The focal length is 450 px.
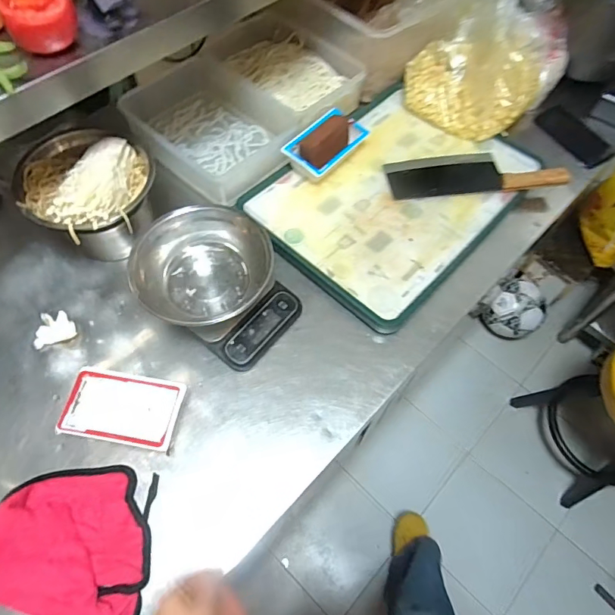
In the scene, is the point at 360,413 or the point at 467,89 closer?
the point at 360,413

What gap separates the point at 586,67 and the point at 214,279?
84.0cm

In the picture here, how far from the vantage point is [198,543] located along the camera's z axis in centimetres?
54.4

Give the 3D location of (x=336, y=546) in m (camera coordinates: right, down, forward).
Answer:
(0.079, 0.644, 1.215)

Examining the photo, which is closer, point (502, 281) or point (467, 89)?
point (467, 89)

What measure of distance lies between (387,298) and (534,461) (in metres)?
0.970

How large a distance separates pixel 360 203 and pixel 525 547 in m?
1.152

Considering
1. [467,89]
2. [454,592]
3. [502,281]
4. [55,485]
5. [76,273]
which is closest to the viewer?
[55,485]

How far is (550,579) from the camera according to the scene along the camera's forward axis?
1260mm

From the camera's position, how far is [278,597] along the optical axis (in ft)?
3.746

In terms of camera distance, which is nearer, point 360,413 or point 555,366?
point 360,413

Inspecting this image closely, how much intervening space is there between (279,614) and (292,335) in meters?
0.864

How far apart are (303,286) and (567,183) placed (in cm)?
51.5

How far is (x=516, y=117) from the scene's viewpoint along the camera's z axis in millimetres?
831

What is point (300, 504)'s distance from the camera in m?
1.234

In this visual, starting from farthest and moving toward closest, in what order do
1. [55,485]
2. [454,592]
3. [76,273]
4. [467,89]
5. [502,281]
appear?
[502,281] → [454,592] → [467,89] → [76,273] → [55,485]

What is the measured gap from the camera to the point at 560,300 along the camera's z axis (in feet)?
4.807

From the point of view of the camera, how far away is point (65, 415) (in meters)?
0.568

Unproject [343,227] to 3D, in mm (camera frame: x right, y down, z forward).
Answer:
(59, -131, 738)

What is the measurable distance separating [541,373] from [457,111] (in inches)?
37.87

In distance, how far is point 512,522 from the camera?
1321 millimetres

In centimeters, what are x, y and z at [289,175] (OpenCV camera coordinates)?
(-3.2, -23.5, 80.1)

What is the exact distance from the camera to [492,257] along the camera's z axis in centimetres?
73.9
